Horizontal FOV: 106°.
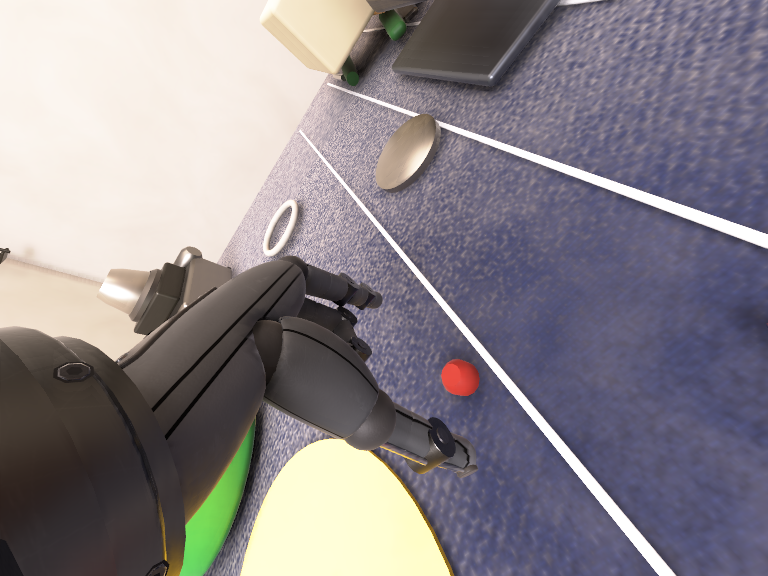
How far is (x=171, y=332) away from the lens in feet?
0.217

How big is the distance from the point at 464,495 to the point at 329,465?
0.124m

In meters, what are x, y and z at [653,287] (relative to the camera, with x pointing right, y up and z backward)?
(0.129, 0.000, -0.140)

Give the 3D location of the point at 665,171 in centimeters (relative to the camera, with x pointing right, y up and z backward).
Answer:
(14.7, 6.1, -15.2)

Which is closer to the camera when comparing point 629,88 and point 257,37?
point 629,88

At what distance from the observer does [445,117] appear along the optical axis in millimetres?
305

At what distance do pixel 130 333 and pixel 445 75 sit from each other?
1.783 meters

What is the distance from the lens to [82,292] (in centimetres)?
143.4

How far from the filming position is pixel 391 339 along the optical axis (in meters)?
0.251

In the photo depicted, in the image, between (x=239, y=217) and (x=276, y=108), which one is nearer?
(x=276, y=108)

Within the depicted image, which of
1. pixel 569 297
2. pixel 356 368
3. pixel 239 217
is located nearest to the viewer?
pixel 356 368

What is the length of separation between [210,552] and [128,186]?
5.346 ft

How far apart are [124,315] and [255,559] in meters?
1.708

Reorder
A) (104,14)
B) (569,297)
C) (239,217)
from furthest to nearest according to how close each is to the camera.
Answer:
(239,217), (104,14), (569,297)

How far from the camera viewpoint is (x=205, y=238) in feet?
5.271

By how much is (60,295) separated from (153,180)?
0.686 meters

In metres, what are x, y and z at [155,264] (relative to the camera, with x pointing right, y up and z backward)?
(-1.246, 0.128, -1.589)

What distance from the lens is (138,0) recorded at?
1.043 metres

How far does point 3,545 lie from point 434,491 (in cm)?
19.7

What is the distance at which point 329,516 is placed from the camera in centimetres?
22.7

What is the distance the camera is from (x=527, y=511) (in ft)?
0.475

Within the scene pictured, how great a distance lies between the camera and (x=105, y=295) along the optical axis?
51.8cm

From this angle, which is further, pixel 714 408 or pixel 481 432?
pixel 481 432
